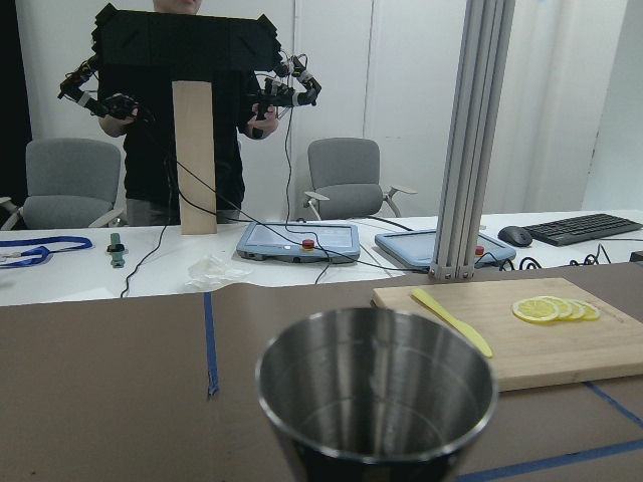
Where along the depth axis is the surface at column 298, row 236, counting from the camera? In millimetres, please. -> 1195 mm
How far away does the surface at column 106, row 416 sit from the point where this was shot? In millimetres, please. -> 438 mm
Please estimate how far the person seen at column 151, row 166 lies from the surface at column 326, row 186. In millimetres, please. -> 1130 mm
